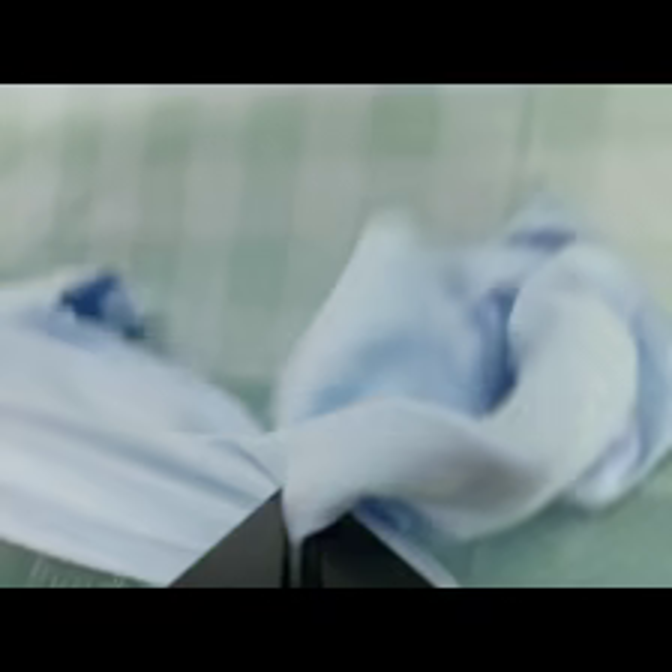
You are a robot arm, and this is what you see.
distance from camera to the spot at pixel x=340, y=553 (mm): 148
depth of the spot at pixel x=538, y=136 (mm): 319
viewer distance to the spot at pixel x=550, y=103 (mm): 318
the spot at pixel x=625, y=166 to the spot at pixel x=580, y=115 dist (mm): 32
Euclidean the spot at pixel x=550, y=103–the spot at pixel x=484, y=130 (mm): 30
